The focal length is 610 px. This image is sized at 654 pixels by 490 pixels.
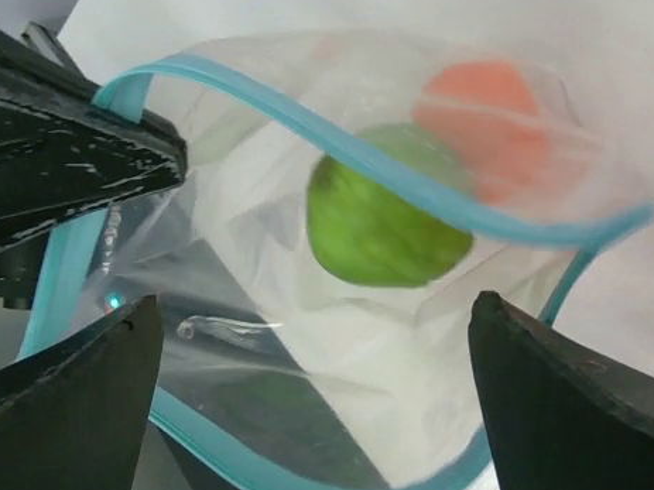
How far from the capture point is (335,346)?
0.408 m

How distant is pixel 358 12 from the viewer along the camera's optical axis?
1.355 feet

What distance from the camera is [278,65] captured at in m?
0.432

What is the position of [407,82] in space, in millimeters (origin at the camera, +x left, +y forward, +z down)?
(-50, 380, -103)

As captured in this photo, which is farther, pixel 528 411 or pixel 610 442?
pixel 528 411

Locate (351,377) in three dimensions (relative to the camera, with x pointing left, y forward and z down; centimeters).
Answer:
(-1.5, 40.0, 8.7)

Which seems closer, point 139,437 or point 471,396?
point 139,437

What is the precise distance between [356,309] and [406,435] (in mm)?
84

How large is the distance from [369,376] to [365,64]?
20.5 cm

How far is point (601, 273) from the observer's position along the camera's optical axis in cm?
32.4

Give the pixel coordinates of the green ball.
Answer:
[377,229]

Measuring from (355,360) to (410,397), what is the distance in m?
0.044

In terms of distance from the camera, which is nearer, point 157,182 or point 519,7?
point 157,182

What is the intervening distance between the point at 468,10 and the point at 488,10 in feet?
0.041

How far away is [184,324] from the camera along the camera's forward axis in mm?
463

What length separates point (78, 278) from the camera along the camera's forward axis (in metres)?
0.177

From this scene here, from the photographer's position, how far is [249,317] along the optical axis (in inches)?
17.43

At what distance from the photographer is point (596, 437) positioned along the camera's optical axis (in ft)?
0.270
